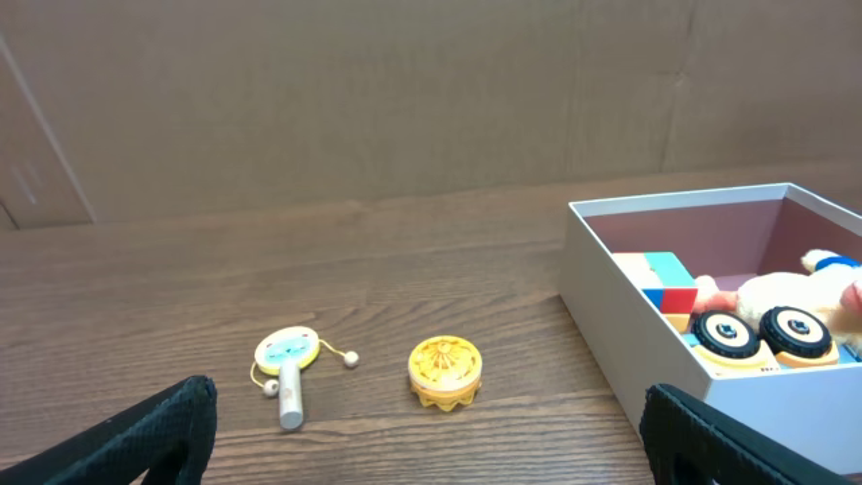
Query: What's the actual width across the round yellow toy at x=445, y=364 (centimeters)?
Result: Around 4.8 centimeters across.
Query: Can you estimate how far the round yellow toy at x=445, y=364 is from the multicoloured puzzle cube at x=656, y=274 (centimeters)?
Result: roughly 17.5 centimeters
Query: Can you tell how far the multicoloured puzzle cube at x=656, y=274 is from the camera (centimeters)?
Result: The camera is 33.1 centimeters from the multicoloured puzzle cube at x=656, y=274.
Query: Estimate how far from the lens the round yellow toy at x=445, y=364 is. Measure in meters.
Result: Maybe 0.305 meters.
